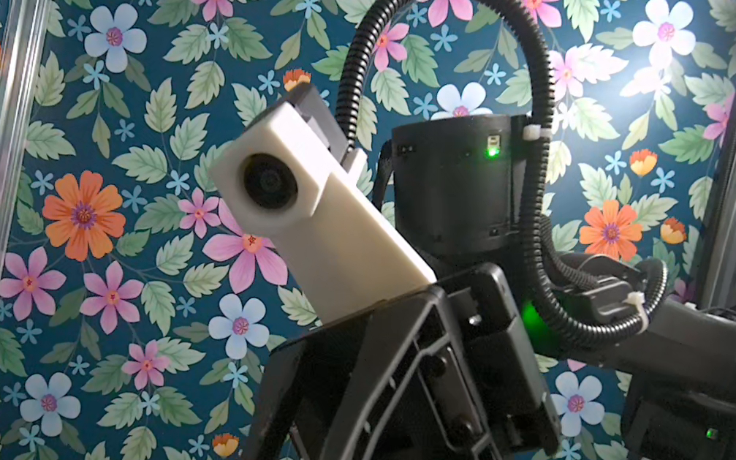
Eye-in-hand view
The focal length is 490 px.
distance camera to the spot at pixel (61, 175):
67.2 cm
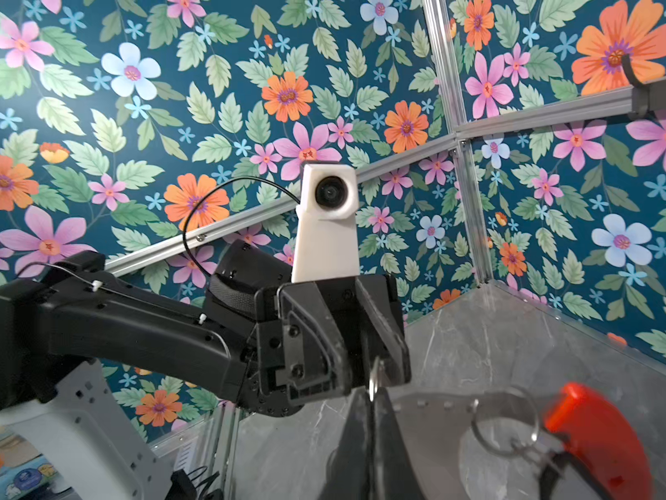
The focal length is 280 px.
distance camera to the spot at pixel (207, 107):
59.6 cm
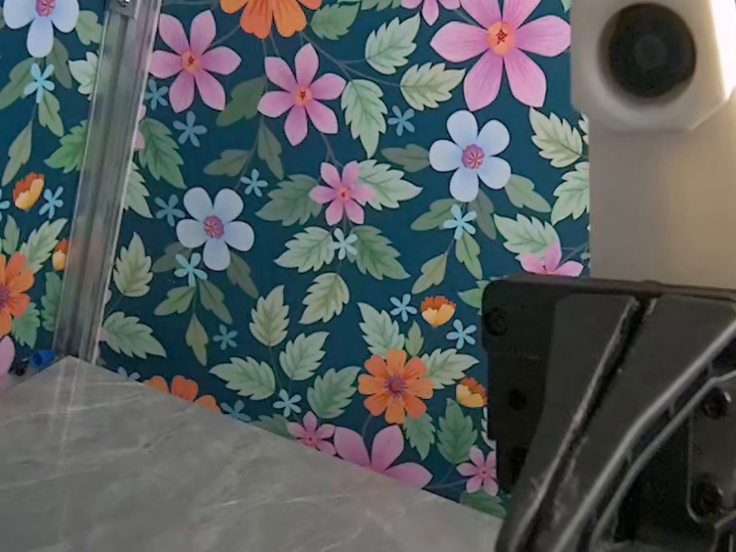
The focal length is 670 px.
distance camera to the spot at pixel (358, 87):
72.2 cm
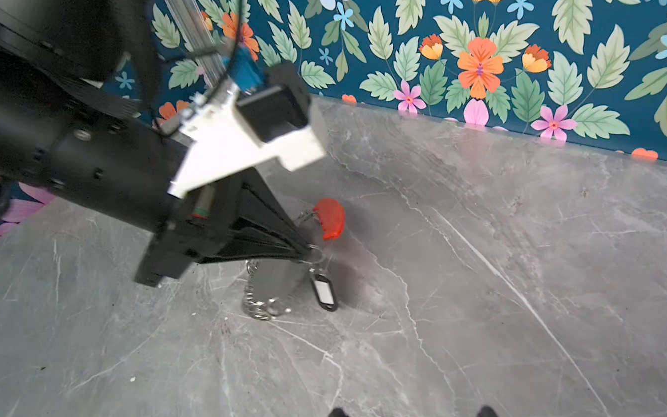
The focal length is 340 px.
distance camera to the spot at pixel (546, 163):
41.8 cm
